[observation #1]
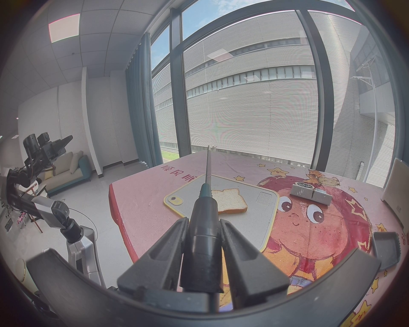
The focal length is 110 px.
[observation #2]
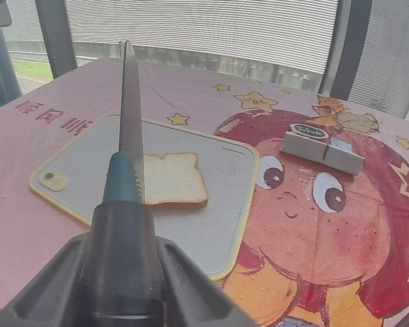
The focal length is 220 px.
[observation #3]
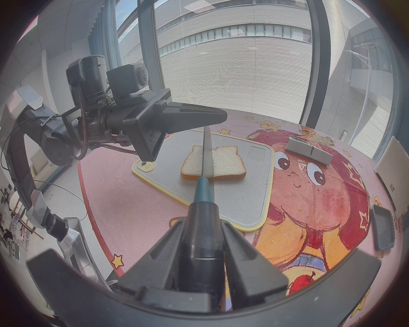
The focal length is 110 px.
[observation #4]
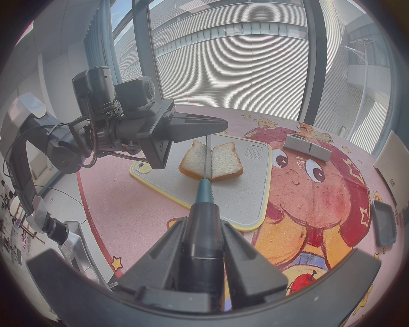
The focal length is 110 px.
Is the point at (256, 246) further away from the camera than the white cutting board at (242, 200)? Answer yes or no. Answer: No
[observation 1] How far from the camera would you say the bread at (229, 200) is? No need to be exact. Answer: About 24 cm
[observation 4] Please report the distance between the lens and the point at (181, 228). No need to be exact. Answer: About 7 cm
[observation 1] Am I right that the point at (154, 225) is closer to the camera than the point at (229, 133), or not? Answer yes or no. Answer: Yes
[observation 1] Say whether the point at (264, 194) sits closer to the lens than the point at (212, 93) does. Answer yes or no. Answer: Yes
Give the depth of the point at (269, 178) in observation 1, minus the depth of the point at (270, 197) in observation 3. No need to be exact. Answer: 19 cm
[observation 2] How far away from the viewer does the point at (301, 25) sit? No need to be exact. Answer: About 73 cm
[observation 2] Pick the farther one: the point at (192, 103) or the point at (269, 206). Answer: The point at (192, 103)
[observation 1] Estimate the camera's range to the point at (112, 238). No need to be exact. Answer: About 76 cm
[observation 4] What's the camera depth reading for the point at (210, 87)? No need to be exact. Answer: About 83 cm
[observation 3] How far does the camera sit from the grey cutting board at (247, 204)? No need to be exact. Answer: About 13 cm
